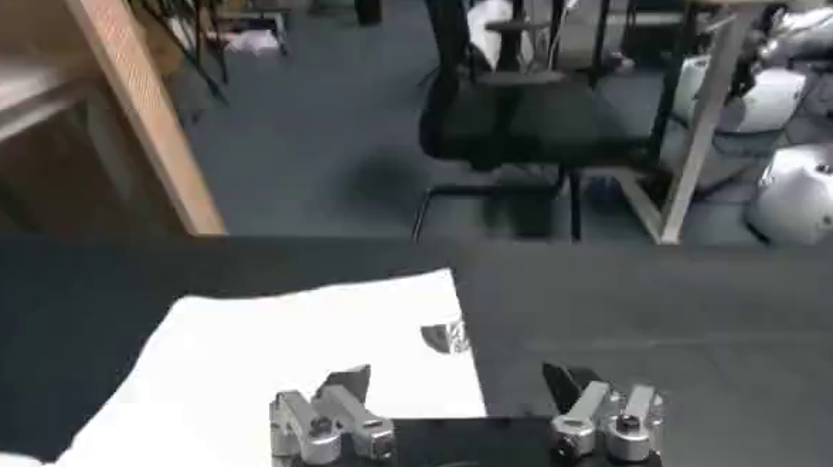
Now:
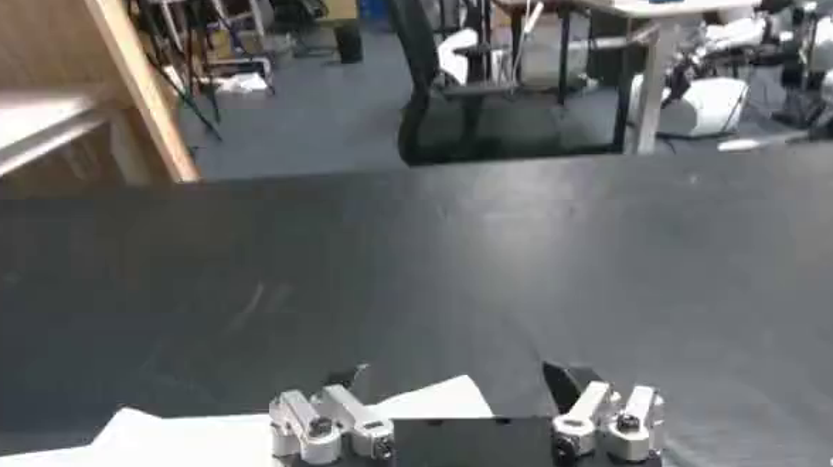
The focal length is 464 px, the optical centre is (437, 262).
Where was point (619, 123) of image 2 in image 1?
[661, 114]
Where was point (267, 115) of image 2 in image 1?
[278, 80]
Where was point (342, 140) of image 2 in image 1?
[356, 113]
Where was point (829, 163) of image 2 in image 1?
out of view
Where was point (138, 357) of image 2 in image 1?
out of view
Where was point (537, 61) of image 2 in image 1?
[573, 36]
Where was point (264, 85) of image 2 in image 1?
[276, 44]
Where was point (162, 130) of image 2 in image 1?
[144, 117]
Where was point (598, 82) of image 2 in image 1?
[635, 63]
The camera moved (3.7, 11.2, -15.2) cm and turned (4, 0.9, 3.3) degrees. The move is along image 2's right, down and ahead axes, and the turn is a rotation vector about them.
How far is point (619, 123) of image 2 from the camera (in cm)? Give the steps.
Match in image 1: (661, 114)
Lens distortion: small
Without the rotation = (661, 114) rotated by (-4, -0.9, -3.3) degrees = (640, 138)
Disparity in x = 640 - 619 = 21 px
Pixels from centre = 640 - 437 = 203 px
Depth = (focal length * move right - pixels from centre * move ahead) / disparity = (464 * 3.7 - 203 * (-15.2)) / 21 = (1716.8 - (-3085.6)) / 21 = 4802.4 / 21 = 228.7 cm
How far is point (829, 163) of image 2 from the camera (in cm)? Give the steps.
Match in image 1: out of view, so can't triangulate
Depth ≈ 42.2 cm
